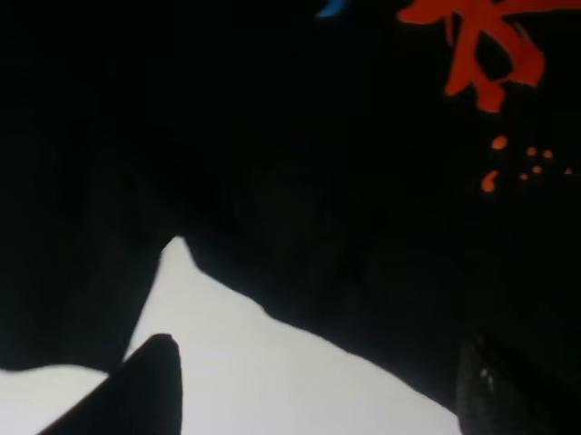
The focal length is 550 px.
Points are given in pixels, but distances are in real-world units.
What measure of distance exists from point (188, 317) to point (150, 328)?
1.8 cm

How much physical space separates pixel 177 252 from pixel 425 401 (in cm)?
12.8

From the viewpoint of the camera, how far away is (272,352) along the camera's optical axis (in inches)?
9.51

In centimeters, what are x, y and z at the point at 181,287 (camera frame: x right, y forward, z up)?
(-4.9, 23.4, -2.8)

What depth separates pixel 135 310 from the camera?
238 millimetres

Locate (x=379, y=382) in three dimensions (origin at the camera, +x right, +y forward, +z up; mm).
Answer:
(37, 245, -72)

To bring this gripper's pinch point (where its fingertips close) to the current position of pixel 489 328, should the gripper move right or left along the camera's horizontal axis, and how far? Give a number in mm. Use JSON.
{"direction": "right", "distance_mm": 68}

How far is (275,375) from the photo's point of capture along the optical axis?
0.245 metres

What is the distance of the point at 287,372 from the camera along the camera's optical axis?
24.4 cm

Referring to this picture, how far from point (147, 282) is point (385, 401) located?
4.62 inches

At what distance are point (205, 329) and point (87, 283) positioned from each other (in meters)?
0.053

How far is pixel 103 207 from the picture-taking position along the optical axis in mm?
225

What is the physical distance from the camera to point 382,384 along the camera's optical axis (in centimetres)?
24.5

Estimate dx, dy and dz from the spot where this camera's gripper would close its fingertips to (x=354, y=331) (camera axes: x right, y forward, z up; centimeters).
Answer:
(2.0, 9.2, -1.3)

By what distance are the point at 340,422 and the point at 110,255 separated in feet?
0.415

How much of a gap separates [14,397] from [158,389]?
0.605 feet

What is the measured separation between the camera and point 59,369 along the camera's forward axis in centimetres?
24.9

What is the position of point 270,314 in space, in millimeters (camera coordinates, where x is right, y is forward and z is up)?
(-11, 231, -40)

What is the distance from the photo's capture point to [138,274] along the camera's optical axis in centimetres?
23.4

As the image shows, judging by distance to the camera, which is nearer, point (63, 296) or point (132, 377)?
point (132, 377)

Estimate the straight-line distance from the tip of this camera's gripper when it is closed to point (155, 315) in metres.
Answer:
0.132

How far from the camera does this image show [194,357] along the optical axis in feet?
0.801

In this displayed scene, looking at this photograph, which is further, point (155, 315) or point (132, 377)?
point (155, 315)

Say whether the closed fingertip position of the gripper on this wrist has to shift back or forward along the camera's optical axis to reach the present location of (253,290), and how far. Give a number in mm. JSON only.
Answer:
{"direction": "forward", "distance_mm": 101}
